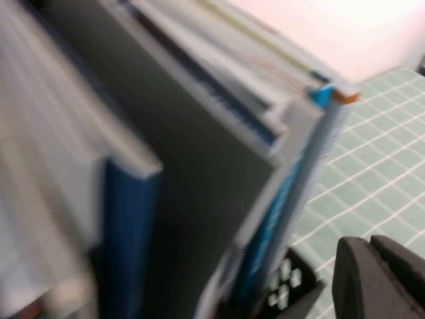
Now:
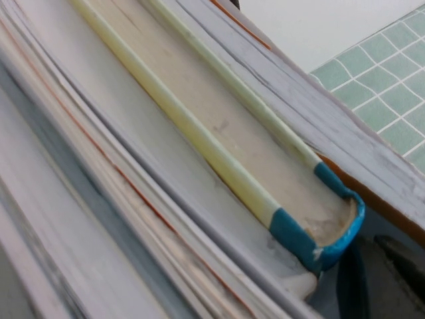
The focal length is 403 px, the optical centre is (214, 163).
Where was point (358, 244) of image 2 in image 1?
on the gripper
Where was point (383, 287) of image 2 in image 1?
on the gripper
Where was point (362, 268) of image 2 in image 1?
on the gripper
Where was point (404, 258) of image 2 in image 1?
on the gripper
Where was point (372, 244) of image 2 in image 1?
on the gripper
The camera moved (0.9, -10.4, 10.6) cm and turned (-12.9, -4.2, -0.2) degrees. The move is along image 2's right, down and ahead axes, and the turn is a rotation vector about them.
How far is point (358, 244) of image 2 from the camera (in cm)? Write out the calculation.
In image 1: it moves with the camera, so can't triangulate
Depth by eye ≈ 10.5 cm
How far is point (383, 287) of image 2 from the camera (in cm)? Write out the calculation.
In image 1: it moves with the camera, so can't triangulate
Depth by eye ≈ 8.6 cm
